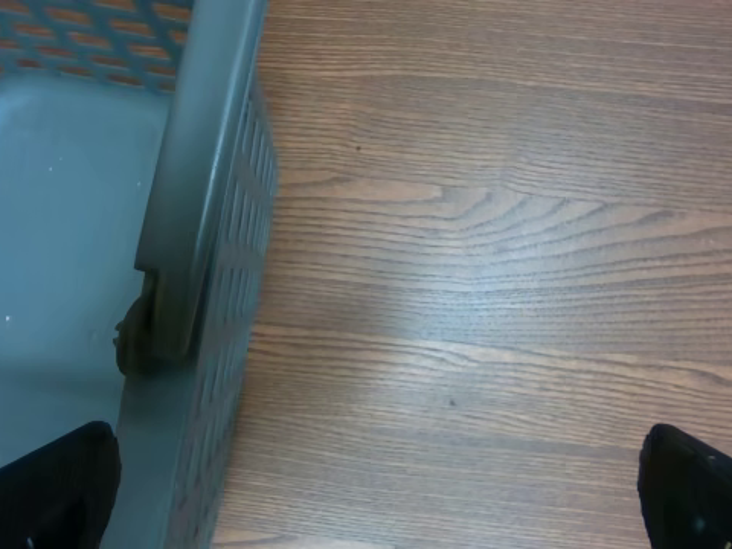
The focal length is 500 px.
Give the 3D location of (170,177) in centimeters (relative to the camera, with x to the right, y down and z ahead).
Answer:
(-6.0, -3.0, 15.2)

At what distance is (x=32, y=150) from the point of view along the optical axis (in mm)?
391

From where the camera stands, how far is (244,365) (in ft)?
1.262

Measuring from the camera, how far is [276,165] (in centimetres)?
36.8

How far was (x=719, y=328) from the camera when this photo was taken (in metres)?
0.393

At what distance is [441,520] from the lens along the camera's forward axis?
0.389 metres

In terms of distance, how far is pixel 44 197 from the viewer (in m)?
0.390

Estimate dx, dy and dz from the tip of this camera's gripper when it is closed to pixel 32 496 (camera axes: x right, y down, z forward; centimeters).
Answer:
(-5.0, -0.1, -2.2)

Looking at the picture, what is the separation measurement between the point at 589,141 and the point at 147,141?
13.95 inches

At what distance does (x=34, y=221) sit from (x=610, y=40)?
486 millimetres

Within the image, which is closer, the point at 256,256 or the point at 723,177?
the point at 256,256

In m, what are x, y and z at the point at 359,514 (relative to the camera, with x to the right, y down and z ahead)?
(-0.005, 0.190, 0.389)

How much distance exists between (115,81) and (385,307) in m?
0.268

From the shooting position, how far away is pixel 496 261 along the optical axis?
0.395m

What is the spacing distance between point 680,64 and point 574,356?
0.256 meters

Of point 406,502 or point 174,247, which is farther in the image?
point 406,502

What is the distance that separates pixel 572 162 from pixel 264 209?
248mm

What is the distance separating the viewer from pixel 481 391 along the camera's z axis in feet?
1.286

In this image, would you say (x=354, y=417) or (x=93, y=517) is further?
(x=354, y=417)

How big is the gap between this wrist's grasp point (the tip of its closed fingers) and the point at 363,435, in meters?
0.310

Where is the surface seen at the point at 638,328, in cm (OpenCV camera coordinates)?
(22.0, 4.4, 39.4)

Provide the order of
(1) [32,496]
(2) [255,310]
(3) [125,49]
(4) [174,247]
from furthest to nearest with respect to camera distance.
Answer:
(2) [255,310] > (3) [125,49] > (4) [174,247] > (1) [32,496]

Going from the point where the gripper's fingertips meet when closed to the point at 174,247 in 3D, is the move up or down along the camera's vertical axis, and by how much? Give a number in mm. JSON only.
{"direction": "up", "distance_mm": 42}

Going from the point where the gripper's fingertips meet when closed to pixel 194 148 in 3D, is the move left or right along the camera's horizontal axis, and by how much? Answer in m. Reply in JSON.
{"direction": "left", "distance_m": 0.053}

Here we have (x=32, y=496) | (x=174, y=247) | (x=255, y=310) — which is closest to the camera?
(x=32, y=496)

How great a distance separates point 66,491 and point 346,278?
0.318 meters

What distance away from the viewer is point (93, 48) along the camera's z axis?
316 millimetres
